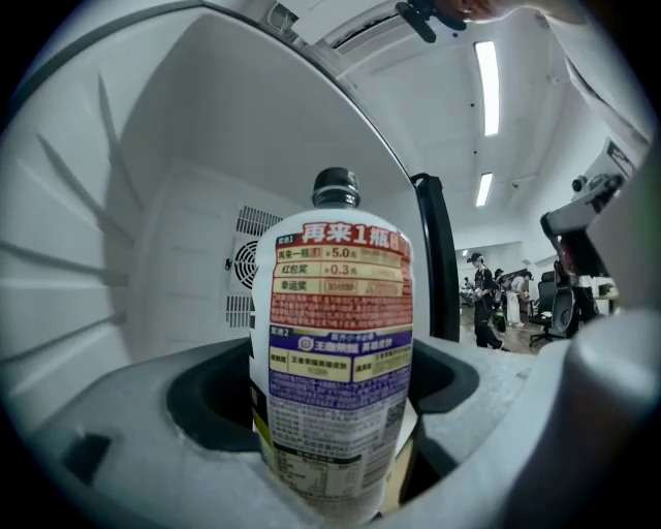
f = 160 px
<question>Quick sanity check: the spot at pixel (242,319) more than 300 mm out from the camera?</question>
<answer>No</answer>
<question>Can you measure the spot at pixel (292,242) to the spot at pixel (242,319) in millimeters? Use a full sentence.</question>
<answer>The distance separating the spot at pixel (292,242) and the spot at pixel (242,319) is roughly 218 mm.</answer>
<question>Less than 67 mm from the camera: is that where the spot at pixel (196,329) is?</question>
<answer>No</answer>
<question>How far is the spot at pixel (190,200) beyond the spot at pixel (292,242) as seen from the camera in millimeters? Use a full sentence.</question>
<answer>Taking the spot at pixel (292,242) as the reference, the spot at pixel (190,200) is farther away by 108 mm.</answer>
